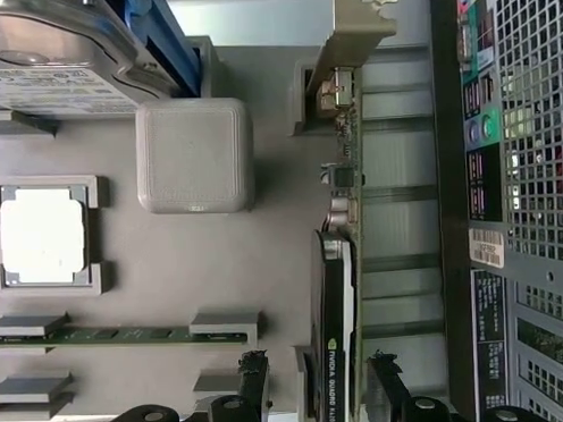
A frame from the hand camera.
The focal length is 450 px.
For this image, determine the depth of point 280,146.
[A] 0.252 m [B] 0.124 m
A
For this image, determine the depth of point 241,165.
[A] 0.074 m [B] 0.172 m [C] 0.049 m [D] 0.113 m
D
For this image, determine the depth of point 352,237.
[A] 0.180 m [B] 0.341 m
A
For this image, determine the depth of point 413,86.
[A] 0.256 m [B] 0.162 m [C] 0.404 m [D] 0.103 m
A
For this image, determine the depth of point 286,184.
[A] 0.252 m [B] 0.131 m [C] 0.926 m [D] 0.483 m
A
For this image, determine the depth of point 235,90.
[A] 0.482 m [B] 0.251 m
B
